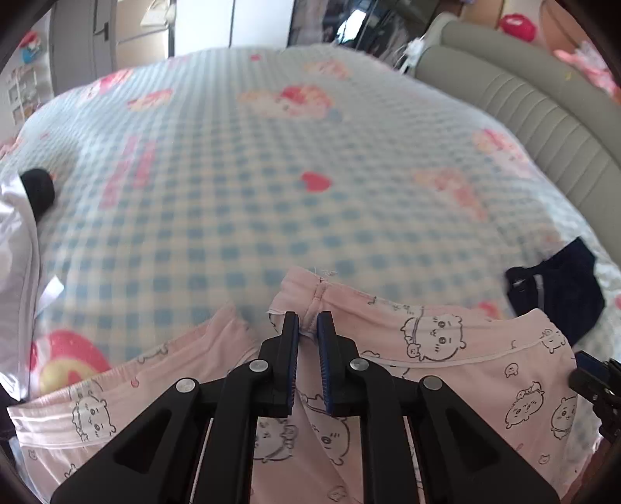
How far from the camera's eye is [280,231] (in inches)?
8.50

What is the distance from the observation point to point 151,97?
0.381 meters

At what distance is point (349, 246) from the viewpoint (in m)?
0.212

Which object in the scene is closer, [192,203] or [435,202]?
[192,203]

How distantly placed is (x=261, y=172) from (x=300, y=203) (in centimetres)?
6.8

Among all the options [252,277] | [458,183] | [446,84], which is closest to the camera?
[252,277]

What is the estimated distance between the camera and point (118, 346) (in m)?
0.128

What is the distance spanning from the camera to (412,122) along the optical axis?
44.3 centimetres

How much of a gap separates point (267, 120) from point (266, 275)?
294mm

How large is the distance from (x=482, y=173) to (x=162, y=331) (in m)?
0.543

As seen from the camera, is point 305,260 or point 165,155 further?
point 165,155

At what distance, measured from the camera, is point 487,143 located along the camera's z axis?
0.391m

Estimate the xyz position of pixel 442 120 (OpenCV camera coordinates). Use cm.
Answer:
(33.5, -33.1, 43.9)

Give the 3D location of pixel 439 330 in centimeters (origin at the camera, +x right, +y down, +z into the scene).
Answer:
(8.4, 4.5, 12.7)

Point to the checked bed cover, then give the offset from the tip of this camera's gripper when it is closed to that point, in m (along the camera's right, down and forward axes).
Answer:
[241,202], offset (-0.064, -0.091, 0.103)

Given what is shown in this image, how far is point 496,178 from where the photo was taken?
34.3 cm

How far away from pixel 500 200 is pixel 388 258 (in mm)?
322

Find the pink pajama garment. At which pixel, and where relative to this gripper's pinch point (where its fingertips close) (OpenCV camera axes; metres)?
(446, 349), offset (0.088, 0.022, -0.009)

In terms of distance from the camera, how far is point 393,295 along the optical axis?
188 millimetres
